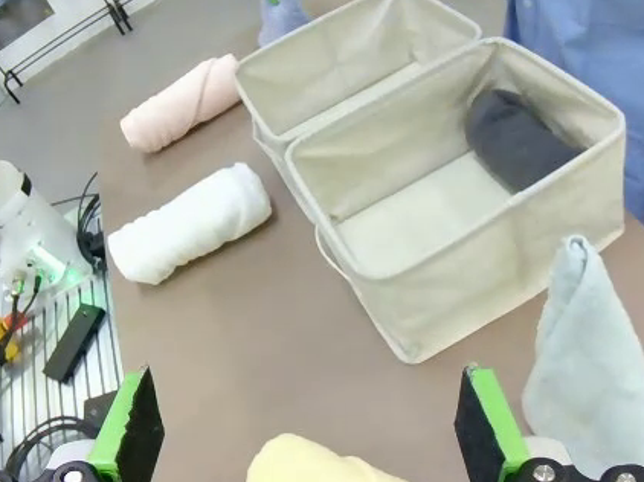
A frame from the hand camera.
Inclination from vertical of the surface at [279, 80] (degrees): 1
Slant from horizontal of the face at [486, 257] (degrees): 88
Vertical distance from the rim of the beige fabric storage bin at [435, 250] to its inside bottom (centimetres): 14.3
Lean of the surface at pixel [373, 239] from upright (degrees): 88
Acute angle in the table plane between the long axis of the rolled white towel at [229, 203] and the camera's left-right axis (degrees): 25
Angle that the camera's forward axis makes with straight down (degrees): 43
